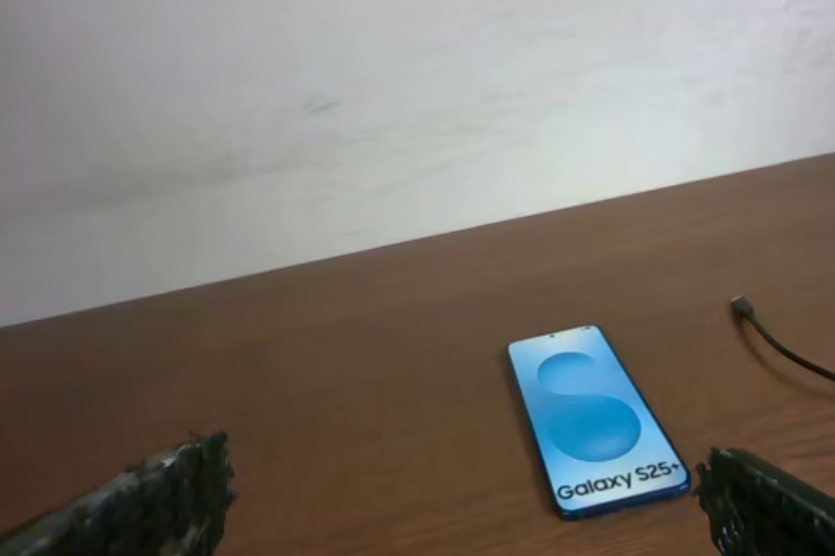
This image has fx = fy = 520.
Q: Can you estimate how wide the phone actually is?
A: About 7.4 centimeters
